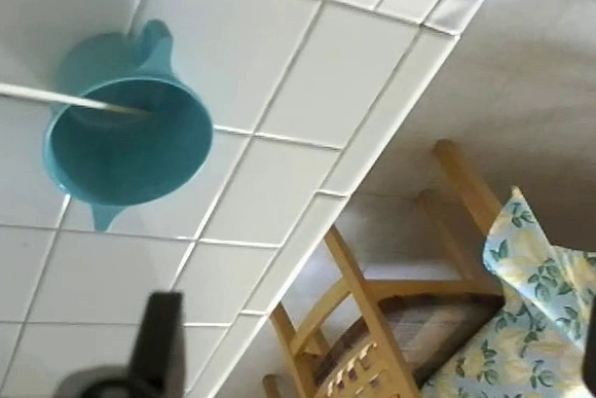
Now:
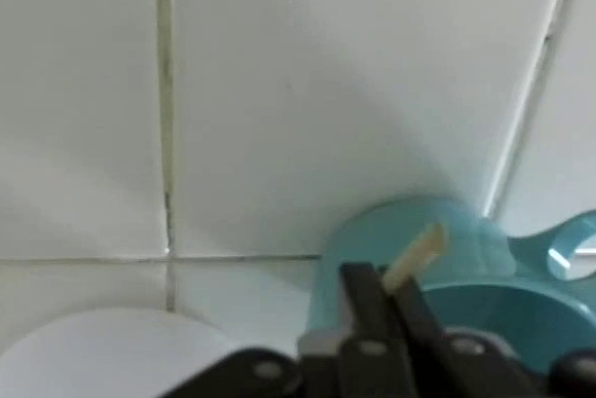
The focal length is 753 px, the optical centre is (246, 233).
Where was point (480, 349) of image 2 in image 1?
on the gripper
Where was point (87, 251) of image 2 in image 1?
out of view
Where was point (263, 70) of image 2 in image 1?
out of view
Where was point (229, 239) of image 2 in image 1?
out of view
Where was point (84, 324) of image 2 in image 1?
out of view
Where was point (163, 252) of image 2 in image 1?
out of view
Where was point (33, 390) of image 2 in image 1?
out of view
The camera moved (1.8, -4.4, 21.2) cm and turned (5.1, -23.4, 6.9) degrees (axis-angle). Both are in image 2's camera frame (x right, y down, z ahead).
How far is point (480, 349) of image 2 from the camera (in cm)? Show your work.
Match in image 1: it moves with the camera, so can't triangulate
Estimated depth: about 12.8 cm
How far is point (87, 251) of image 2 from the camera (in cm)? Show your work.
Match in image 1: out of view, so can't triangulate
Estimated depth: about 26.5 cm
